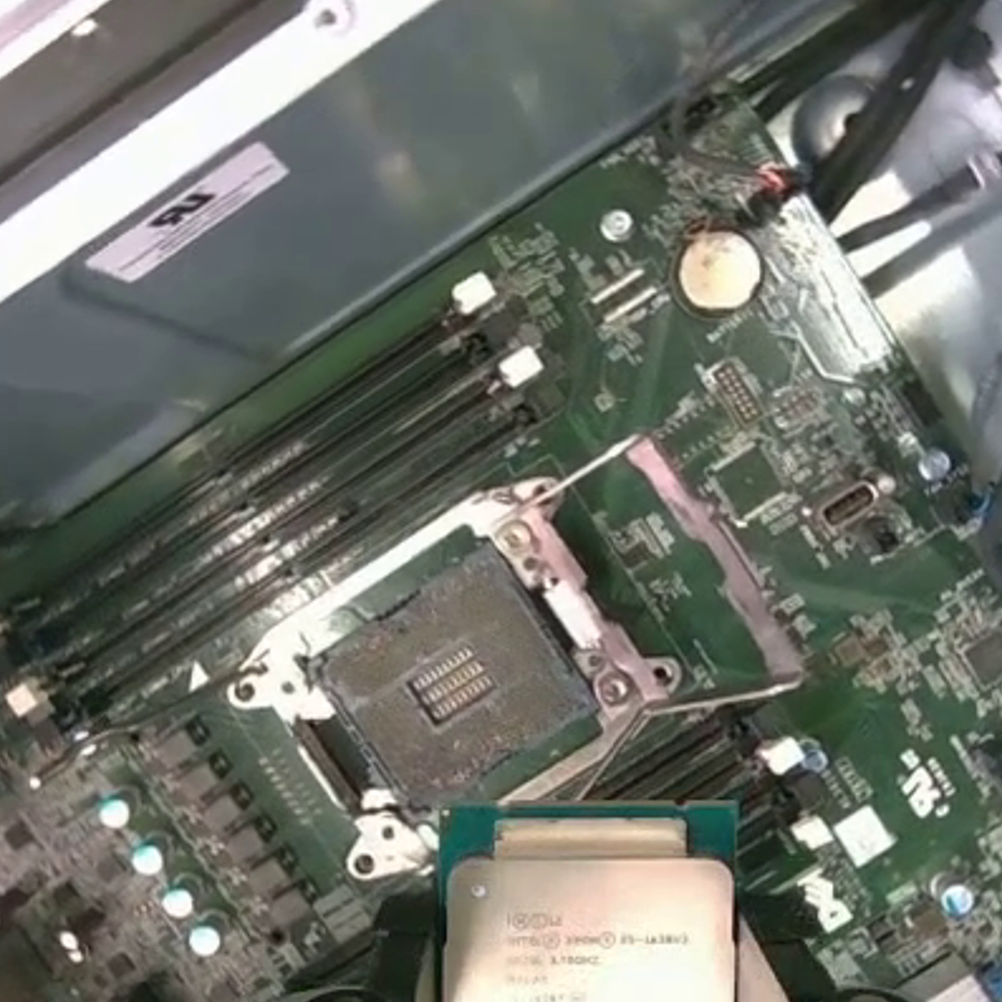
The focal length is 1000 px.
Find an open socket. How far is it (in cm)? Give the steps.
Location: (455, 682)
Edge pixels: (306, 760), (731, 538)
Span in pixels = sqrt((731 - 306)**2 + (760 - 538)**2) = 479 px
Real span ~ 12.5 cm
Depth = focal length * real span / span in pixels = 1000 * 12.5 / 479 = 26.1 cm
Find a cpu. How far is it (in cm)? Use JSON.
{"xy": [589, 960], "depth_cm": 14.2}
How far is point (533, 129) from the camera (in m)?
0.206
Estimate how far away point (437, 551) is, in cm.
25.9
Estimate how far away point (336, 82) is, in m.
0.134
